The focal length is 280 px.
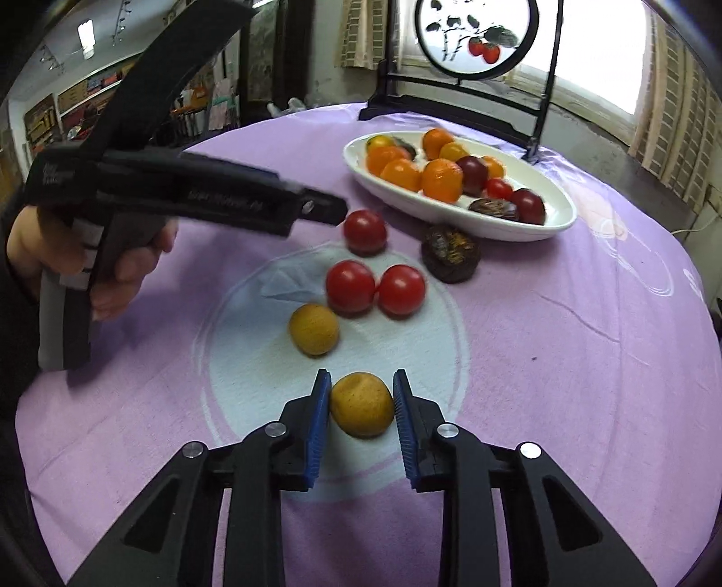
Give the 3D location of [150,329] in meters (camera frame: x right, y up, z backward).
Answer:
(-0.142, -0.015, -0.147)

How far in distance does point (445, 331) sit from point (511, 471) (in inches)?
4.03

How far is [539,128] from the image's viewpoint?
12.84 inches

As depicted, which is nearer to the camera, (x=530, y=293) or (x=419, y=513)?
(x=419, y=513)

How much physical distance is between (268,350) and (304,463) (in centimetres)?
8.6

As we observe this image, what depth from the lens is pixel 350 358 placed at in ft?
0.476

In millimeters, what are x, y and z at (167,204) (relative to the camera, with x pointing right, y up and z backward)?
(-66, 35, -73)

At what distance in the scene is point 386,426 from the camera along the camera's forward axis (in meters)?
0.113

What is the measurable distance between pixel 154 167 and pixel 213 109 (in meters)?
2.068

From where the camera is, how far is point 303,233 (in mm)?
213

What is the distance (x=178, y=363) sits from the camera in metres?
0.133

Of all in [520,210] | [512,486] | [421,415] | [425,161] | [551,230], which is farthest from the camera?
[425,161]

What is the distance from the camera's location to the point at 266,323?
15.6 centimetres

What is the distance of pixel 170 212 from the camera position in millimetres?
75

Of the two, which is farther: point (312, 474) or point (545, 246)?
point (545, 246)

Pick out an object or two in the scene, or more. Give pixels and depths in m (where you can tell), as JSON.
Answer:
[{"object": "round painted screen", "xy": [474, 40]}, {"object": "white oval plate", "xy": [560, 221]}, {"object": "dark wrinkled fruit", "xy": [450, 253], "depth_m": 0.172}]

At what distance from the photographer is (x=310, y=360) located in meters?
0.142

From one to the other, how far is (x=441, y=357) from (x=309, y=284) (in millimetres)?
94
